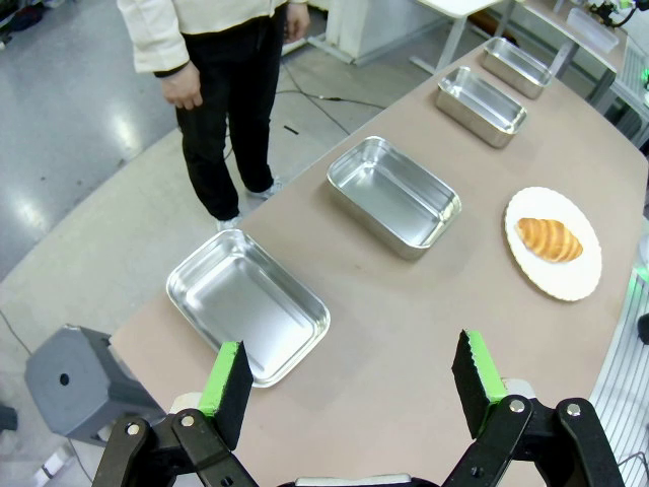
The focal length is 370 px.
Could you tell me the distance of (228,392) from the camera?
113mm

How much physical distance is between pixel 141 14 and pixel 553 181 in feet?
2.796

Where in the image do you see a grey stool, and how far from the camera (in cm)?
(81, 380), 53.5 cm

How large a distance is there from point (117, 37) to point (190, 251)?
6.975 ft

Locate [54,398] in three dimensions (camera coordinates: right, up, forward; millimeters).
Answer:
(-513, -252, 506)

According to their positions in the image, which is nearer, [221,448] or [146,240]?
[221,448]

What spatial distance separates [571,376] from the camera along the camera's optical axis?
0.478m

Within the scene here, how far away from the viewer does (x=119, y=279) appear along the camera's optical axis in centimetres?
127.5

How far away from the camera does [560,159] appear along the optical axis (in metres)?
0.693

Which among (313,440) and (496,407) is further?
(313,440)

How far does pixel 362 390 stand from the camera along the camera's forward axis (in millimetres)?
447

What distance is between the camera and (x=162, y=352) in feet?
1.424

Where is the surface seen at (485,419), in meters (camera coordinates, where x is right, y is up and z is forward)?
(0.048, -0.050, 0.102)

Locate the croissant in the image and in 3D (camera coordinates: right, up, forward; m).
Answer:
(550, 238), at (0.365, 0.038, 0.539)

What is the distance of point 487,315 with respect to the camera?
51.0 cm

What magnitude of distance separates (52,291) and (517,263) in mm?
1620

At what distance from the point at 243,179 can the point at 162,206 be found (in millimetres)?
409

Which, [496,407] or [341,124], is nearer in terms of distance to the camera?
[496,407]

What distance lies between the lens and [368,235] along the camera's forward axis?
0.543m
